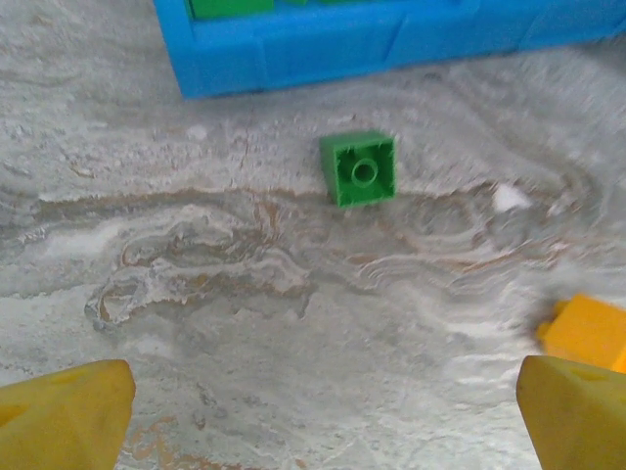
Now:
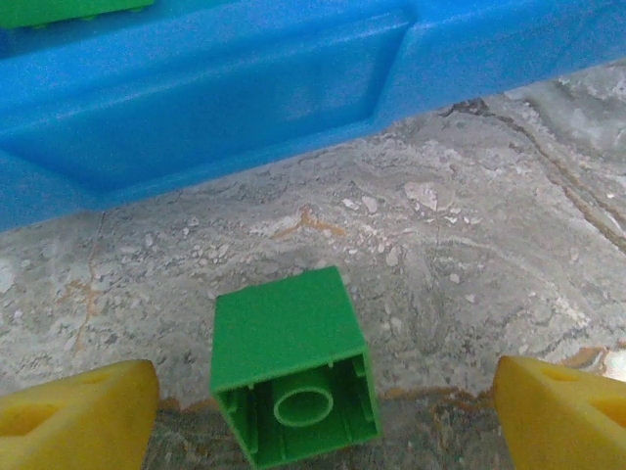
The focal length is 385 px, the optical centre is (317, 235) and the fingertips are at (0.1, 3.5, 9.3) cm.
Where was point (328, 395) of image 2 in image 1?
[375, 167]
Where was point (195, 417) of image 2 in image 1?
[302, 199]
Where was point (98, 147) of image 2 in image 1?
[284, 52]
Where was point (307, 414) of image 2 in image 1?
[365, 179]
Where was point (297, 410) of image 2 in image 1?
[360, 177]
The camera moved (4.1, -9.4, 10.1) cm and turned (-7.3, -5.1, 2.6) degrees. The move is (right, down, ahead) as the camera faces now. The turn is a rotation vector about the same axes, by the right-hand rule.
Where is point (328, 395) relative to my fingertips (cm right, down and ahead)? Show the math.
Match in image 1: (375, 167)
Lens distortion: small
With the camera's turn undone = (375, 167) rotated by (7.3, 5.1, -2.6) degrees = (409, 110)
Disparity in y = 110 - 395 = -285 px
Pixels from centre = 110 - 235 = -125 px
Depth = (focal length * move down - pixels from centre * move ahead) / disparity = (385 * (-9.4) - (-125) * 10.1) / (-285) = (-3619 - (-1262.5)) / (-285) = -2356.5 / (-285) = 8.3 cm
Right of the camera = (x - centre x) * depth / focal length = (328 - 317) * 8.3 / 385 = 0.2 cm
Down from the camera = (y - centre y) * depth / focal length = (395 - 235) * 8.3 / 385 = 3.4 cm
Offset = (right, down, depth) - fingertips = (0.2, 3.4, 8.3) - (0.1, 3.5, 9.3) = (0.1, -0.1, -1.0) cm
If I closed now, would that point be between the fingertips? yes
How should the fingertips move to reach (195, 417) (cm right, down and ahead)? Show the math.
Match in image 1: (302, 199)
Lens distortion: small
With the camera's turn undone = (302, 199) rotated by (7.3, 5.1, -2.6) degrees = (334, 149)
Disparity in y = 149 - 417 = -268 px
Pixels from centre = 149 - 235 = -86 px
Depth = (focal length * move down - pixels from centre * move ahead) / disparity = (385 * (-9.4) - (-86) * 10.1) / (-268) = (-3619 - (-868.6)) / (-268) = -2750.4 / (-268) = 10.3 cm
Right of the camera = (x - centre x) * depth / focal length = (195 - 317) * 10.3 / 385 = -3.3 cm
Down from the camera = (y - centre y) * depth / focal length = (417 - 235) * 10.3 / 385 = 4.9 cm
Offset = (right, down, depth) - fingertips = (-3.3, 4.9, 10.3) - (0.1, 3.5, 9.3) = (-3.4, 1.4, 1.0) cm
If I closed now, would that point be between the fingertips? maybe
